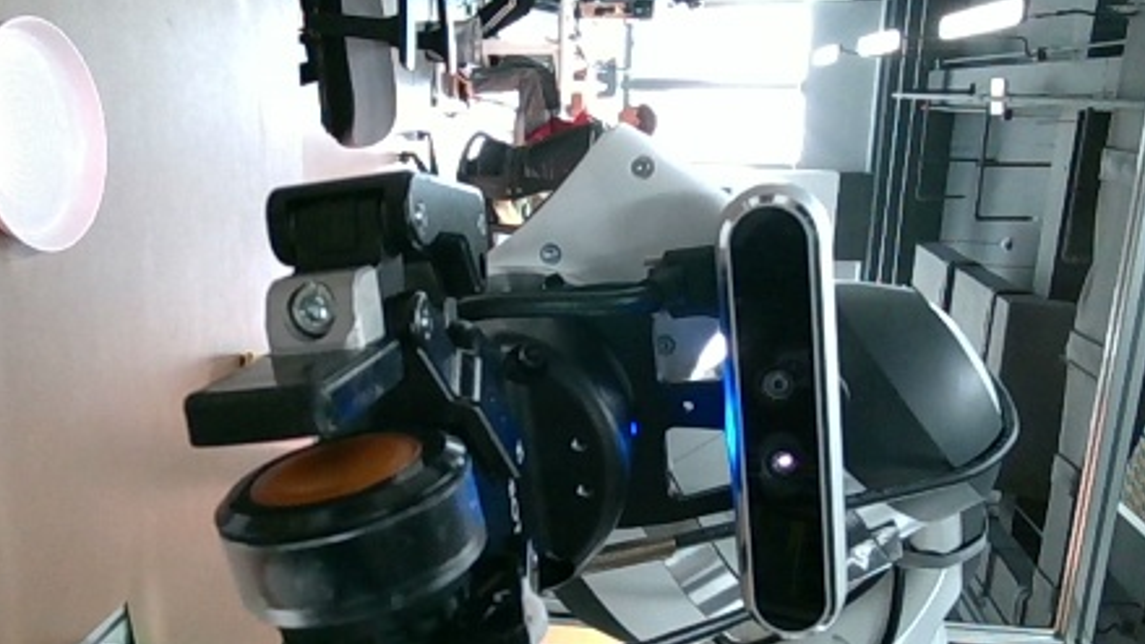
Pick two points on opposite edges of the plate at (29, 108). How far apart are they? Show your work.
True size ≈ 18.1 cm
Opposite edges: (15, 20), (48, 252)
Apparent size = √((48 - 15)² + (252 - 20)²) = 234 px
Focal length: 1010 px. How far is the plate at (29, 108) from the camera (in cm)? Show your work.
Distance = focal length · true size / apparent size = 1010 · 18.1 / 234 = 78.1 cm
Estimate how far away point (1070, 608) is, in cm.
147.1
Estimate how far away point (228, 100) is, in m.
1.203
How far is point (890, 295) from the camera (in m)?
0.290
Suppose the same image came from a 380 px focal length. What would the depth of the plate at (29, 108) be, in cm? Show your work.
Distance = focal length · true size / apparent size = 380 · 18.1 / 234 = 29.4 cm
